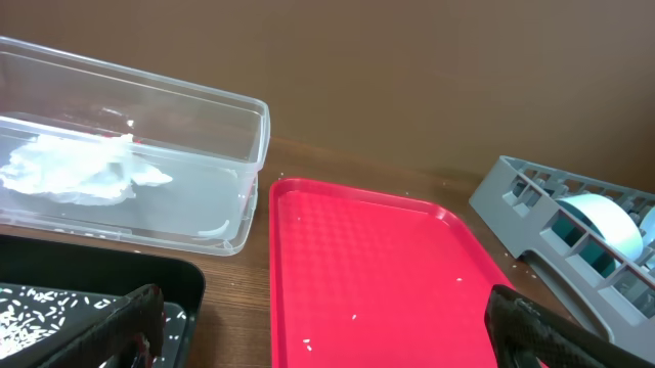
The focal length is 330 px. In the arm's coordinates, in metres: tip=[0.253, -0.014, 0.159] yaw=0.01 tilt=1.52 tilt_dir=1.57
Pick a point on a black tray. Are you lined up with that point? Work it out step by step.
Black tray: at (64, 270)
Where the gripper would land, going straight down: below the picture
Gap right in the picture ~ -0.158 m
Gap up in the picture ~ 0.115 m
Picture right, in the arm's axes = (cos(yaw), sin(yaw)) = (cos(0.01), sin(0.01)) = (1.000, 0.010)
Picture up, in the arm's axes = (-sin(yaw), cos(yaw)) = (-0.010, 1.000)
Move = gap right * picture right + gap up * picture up = -0.158 * (1.000, 0.010) + 0.115 * (-0.010, 1.000) = (-0.159, 0.113) m
Goal = tip + move = (0.253, -0.014) + (-0.159, 0.113) = (0.094, 0.099) m
Length of the move = sqrt((-0.159)**2 + 0.113**2) = 0.195 m
Lined up (within 0.02 m)? 0.195 >= 0.02, so no
